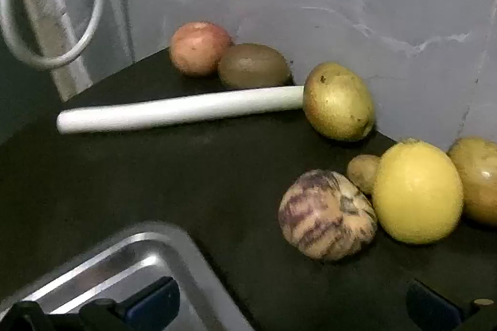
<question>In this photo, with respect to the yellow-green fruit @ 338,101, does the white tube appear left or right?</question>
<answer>Left</answer>
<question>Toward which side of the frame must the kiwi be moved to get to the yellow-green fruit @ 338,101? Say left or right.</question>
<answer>Right</answer>
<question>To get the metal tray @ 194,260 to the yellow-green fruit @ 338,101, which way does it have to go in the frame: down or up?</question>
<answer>Up</answer>
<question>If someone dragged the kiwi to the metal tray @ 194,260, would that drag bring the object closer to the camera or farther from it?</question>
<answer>Closer</answer>
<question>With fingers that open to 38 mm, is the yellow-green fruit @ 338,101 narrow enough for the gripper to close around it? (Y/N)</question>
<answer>N</answer>
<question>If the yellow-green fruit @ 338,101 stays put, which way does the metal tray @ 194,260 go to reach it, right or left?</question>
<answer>Right</answer>
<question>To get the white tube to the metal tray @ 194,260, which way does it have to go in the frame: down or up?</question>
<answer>Down</answer>
